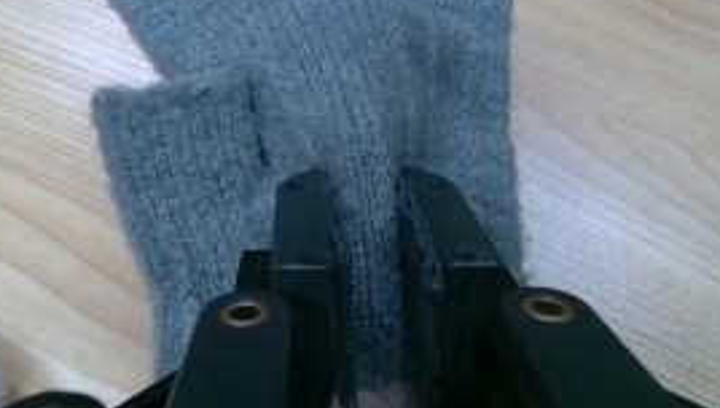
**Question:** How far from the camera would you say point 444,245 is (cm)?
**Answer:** 8.0

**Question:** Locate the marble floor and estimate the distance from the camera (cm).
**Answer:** no marble floor in view

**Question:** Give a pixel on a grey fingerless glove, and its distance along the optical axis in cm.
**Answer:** 337,111, 10.7 cm

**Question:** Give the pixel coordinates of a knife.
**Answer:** no knife visible

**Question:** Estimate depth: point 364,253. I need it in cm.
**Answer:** 10.1

